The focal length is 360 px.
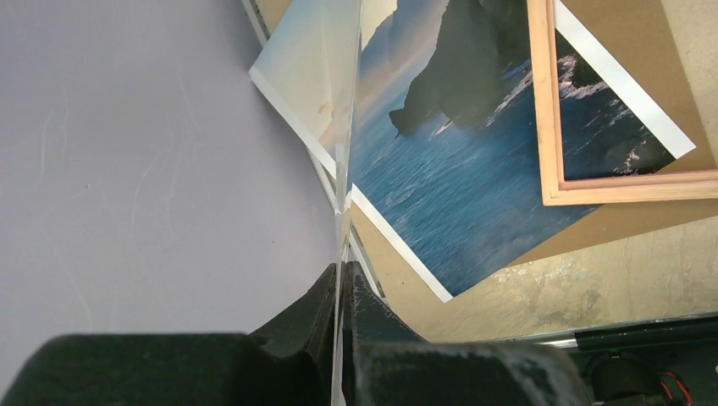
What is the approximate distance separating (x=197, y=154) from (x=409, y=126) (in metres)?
0.231

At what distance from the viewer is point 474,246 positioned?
0.427 metres

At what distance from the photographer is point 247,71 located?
478mm

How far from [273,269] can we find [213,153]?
14.6cm

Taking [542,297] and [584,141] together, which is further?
[542,297]

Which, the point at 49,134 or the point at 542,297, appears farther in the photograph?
the point at 542,297

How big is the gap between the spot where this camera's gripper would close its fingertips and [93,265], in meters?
0.229

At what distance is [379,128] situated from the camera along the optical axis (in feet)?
1.412

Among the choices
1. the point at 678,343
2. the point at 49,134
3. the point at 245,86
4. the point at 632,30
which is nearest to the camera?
the point at 49,134

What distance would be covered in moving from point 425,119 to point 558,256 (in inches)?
8.24

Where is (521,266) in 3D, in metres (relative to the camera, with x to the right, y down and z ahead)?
(0.180, 0.069, 0.414)

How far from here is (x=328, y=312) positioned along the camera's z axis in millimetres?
91

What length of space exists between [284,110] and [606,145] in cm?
36.4

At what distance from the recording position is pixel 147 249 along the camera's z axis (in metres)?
0.306

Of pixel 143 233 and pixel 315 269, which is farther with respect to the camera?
pixel 315 269

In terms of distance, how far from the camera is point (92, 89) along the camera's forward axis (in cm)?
30.4

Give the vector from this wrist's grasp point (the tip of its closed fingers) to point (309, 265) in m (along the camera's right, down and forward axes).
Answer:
(-0.064, 0.052, 0.328)

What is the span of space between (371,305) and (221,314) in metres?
0.298

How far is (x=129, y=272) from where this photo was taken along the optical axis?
0.288 m

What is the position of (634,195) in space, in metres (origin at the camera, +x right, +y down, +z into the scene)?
(0.256, -0.010, 0.342)

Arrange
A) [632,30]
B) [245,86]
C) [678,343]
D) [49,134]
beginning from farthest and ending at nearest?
[245,86] > [678,343] > [632,30] > [49,134]

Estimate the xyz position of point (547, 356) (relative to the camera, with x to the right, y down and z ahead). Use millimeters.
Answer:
(16, 13, 32)

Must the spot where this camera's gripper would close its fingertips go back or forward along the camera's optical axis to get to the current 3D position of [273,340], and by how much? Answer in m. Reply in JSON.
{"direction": "back", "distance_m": 0.077}

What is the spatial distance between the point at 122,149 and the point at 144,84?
3.02 inches

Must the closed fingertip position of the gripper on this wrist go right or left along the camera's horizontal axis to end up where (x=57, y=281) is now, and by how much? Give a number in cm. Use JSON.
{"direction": "left", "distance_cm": 20.3}

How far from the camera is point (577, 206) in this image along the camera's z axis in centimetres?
37.2

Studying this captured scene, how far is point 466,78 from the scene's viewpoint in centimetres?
37.7
